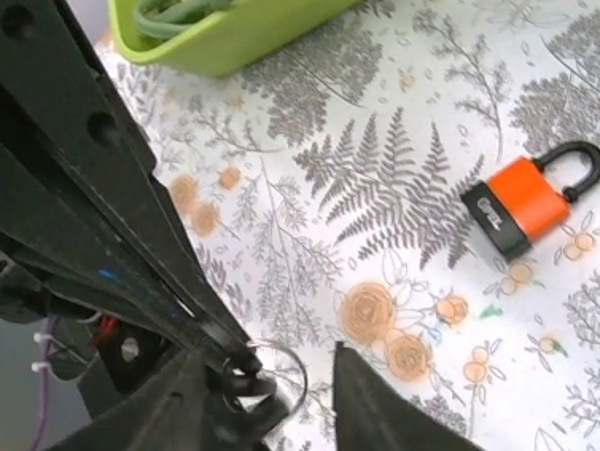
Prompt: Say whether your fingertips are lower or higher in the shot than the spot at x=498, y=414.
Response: higher

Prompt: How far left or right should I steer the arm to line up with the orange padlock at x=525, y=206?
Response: right 135 millimetres

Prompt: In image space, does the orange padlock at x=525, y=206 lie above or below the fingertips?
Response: above

